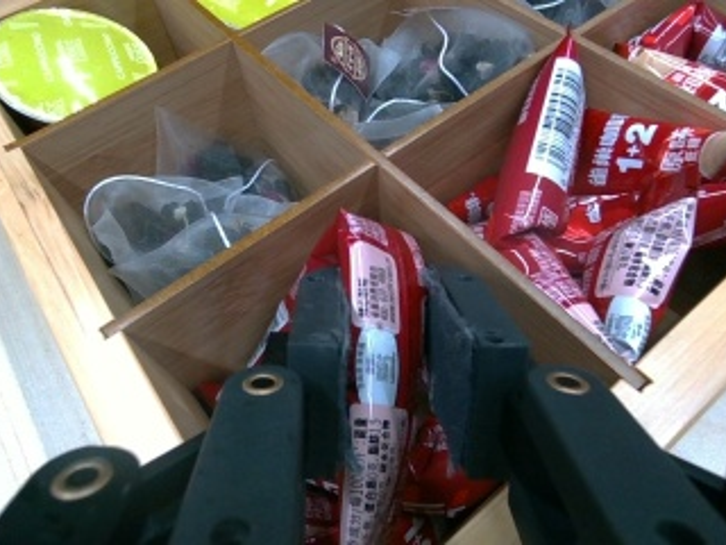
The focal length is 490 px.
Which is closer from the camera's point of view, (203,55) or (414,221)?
(414,221)

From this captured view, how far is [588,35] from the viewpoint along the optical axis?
0.460ft

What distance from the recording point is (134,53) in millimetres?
172

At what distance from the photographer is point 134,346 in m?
0.099

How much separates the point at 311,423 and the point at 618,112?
0.121 m

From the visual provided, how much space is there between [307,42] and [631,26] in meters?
0.096

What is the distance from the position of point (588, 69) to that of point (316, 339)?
117mm

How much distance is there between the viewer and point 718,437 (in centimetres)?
15.2

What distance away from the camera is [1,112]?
0.139 m

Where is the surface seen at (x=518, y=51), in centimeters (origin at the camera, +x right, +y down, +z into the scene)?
(4.2, -6.1, 13.6)

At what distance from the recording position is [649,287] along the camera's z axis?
0.099 m

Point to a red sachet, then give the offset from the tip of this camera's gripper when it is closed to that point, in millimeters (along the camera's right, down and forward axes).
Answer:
[377,282], offset (-1, -5, -27)

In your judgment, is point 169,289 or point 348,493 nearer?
point 348,493

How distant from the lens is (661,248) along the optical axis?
10.1 centimetres

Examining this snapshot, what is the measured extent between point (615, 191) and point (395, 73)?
7.3cm

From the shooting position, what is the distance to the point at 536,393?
0.061 meters

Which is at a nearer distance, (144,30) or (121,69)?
(121,69)

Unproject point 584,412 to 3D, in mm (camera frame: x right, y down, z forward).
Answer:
(26, 16, 58)
